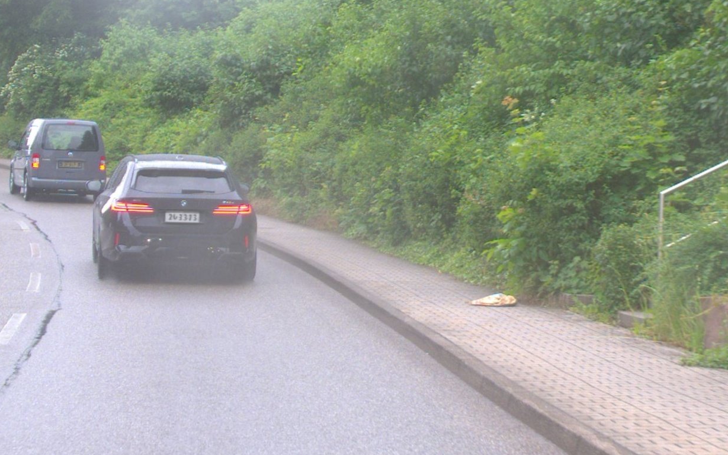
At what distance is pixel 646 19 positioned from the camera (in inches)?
920

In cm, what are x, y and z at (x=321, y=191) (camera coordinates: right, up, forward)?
(-80, 67, 3841)

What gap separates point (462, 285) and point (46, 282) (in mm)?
4756

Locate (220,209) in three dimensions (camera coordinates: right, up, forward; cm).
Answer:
(-164, 21, 2338)

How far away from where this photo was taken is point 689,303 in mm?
16443

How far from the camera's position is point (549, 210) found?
21.5 meters

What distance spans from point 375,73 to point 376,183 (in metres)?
1.83

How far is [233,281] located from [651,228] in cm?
653

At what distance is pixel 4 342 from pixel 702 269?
5.64m

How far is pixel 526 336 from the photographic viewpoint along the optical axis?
16.3 meters

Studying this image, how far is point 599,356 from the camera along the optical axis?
14.8m

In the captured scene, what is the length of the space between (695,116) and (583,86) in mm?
4813

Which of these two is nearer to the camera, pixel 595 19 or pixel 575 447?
pixel 575 447

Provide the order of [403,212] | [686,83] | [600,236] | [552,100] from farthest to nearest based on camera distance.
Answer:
[403,212] → [552,100] → [686,83] → [600,236]

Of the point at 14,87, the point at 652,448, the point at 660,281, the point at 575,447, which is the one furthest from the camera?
the point at 14,87

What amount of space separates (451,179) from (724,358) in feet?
41.2

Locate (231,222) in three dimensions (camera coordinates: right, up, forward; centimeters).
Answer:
(-152, 6, 2348)

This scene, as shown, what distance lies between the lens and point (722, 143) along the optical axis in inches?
804

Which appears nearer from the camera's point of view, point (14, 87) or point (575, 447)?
point (575, 447)

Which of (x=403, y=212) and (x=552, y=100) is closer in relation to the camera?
(x=552, y=100)

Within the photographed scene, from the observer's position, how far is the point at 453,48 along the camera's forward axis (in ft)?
92.8

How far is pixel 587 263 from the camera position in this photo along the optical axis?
20.4 m

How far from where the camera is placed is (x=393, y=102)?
109 feet
